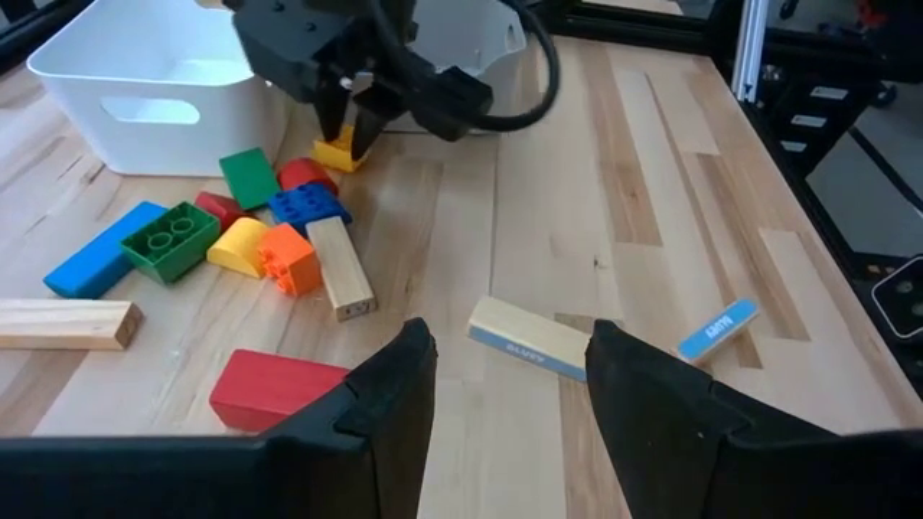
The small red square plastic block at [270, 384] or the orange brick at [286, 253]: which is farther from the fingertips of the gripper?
The orange brick.
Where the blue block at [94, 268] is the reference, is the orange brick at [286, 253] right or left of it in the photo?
Right.
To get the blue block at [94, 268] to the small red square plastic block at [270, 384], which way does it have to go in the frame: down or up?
Down.
